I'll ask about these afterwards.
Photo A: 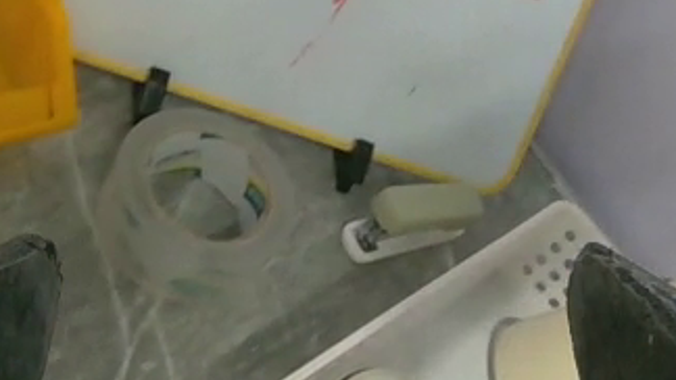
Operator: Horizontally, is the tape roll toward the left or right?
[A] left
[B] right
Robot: [A]
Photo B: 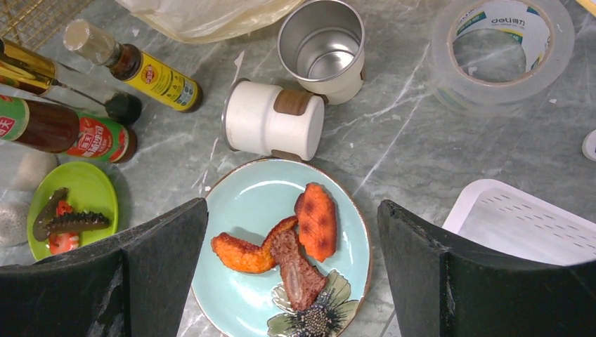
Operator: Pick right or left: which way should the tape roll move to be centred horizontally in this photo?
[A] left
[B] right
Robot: [A]
